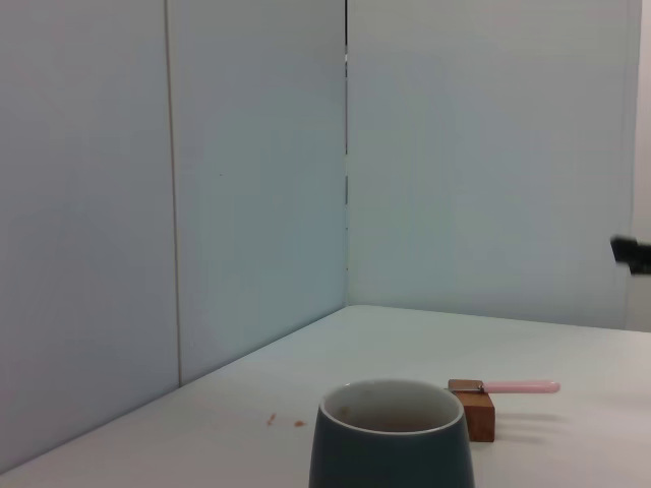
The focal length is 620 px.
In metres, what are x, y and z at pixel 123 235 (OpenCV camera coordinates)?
(-0.174, -0.010, 0.555)

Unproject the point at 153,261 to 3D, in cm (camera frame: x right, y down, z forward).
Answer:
(-15.7, 1.5, 59.1)

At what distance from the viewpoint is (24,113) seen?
1.521 ft

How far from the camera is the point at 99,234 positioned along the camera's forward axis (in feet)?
1.74

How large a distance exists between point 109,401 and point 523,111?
652mm

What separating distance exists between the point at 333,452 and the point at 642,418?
341 mm

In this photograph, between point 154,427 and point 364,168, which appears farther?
point 364,168

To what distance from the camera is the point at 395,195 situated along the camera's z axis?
0.95 m

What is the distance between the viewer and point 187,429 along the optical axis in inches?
20.89

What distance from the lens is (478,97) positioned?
0.89 m

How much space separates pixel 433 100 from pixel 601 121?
8.95 inches

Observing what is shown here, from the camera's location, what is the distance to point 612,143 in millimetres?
831

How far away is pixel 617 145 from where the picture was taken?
82.9 cm

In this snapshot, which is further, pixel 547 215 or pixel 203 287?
pixel 547 215

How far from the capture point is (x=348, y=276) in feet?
3.26

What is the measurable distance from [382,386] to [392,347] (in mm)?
379

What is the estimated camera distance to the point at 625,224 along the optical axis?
0.84 meters

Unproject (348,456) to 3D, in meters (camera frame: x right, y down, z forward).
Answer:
(0.015, 0.108, 0.318)

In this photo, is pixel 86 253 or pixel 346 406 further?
pixel 86 253

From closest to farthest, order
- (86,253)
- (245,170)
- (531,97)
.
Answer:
1. (86,253)
2. (245,170)
3. (531,97)

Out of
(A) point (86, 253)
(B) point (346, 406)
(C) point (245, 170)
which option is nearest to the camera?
(B) point (346, 406)

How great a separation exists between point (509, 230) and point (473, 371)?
0.30 meters

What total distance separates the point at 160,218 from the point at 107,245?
0.231 ft
